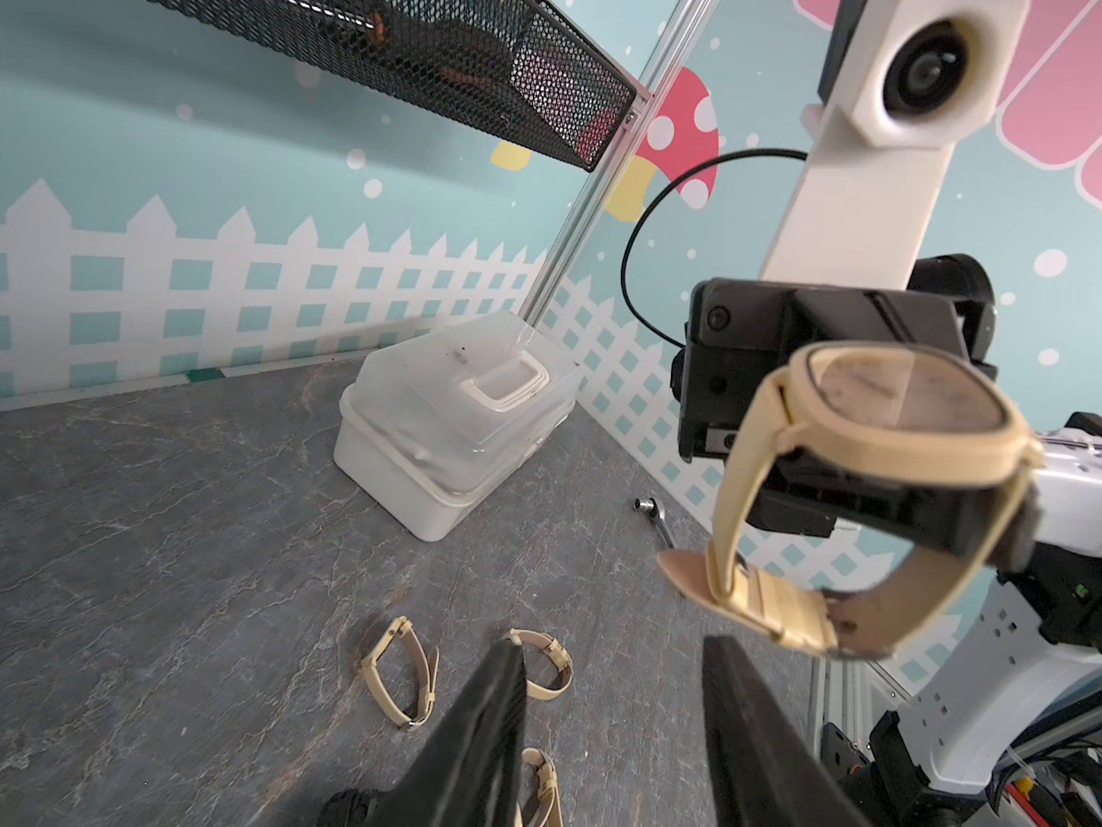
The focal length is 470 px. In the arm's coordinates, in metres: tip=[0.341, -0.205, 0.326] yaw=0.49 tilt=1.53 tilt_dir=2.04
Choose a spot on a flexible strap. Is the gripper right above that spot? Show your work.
Flexible strap: pixel (400, 629)
Going straight down, the gripper lands: below the image
Gap right in the image ~ -0.027 m
Gap up in the image ~ 0.182 m
Image right, in the arm's axes = (cos(yaw), sin(yaw)) = (cos(0.49), sin(0.49)) = (0.882, 0.471)
Image up, in the arm's axes = (-sin(yaw), cos(yaw)) = (-0.471, 0.882)
Move = gap right * image right + gap up * image up = -0.027 * (0.882, 0.471) + 0.182 * (-0.471, 0.882) = (-0.110, 0.148) m
Goal = tip + move = (0.341, -0.205) + (-0.110, 0.148) = (0.231, -0.057) m
Length of the move = sqrt((-0.110)**2 + 0.148**2) = 0.184 m
Lined up (within 0.02 m)? 0.184 >= 0.02, so no
